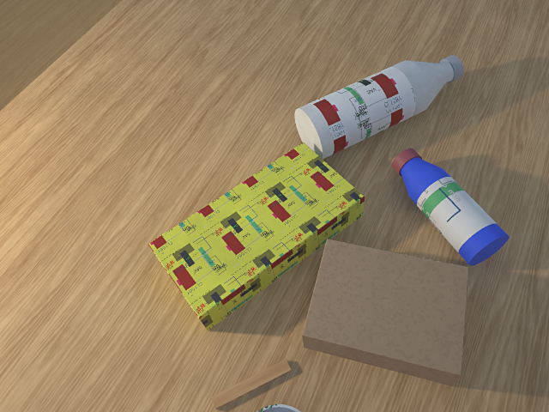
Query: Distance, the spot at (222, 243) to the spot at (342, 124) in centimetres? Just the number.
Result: 19
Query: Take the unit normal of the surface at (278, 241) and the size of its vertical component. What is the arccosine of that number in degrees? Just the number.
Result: 0
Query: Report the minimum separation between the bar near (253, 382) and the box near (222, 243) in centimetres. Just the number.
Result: 6
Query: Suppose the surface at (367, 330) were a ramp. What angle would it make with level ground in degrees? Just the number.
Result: 0
